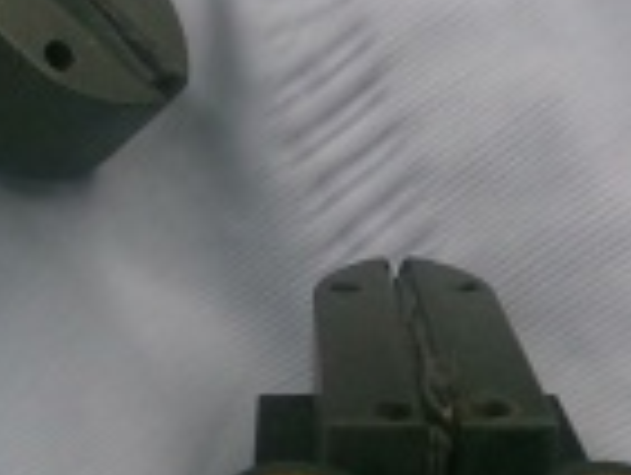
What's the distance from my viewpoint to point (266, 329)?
Its depth is about 123mm.
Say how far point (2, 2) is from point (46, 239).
I'd say 28mm.
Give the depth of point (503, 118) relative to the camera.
Roughly 147mm.
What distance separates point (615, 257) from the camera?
Its depth is about 138mm.
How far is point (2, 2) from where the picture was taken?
It's roughly 105mm from the lens.
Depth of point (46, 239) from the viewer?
About 116mm.
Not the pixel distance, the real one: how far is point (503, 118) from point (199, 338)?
It's about 59mm.
